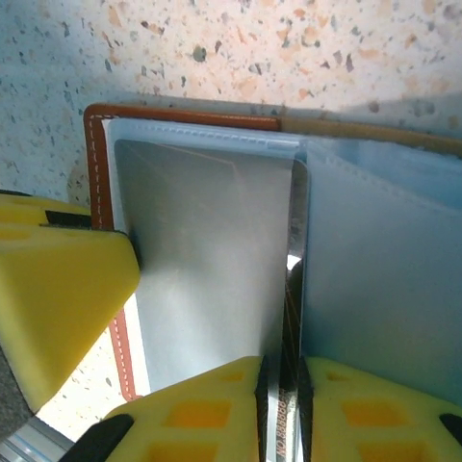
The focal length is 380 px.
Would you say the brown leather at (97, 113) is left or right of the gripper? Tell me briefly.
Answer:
left
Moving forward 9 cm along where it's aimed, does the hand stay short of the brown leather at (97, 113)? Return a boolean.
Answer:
False
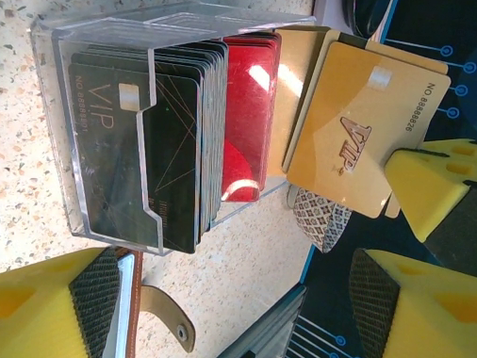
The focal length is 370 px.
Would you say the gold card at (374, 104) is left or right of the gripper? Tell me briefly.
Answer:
right
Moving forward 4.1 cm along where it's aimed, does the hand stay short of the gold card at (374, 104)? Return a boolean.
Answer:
True
